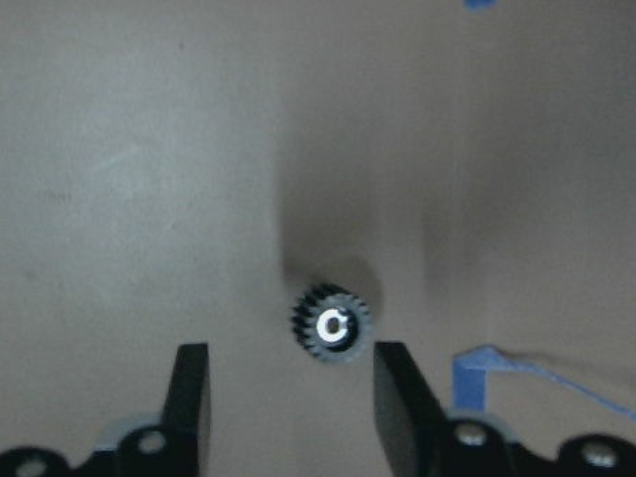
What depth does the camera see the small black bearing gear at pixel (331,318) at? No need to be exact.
20 centimetres
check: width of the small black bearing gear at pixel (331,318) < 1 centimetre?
no
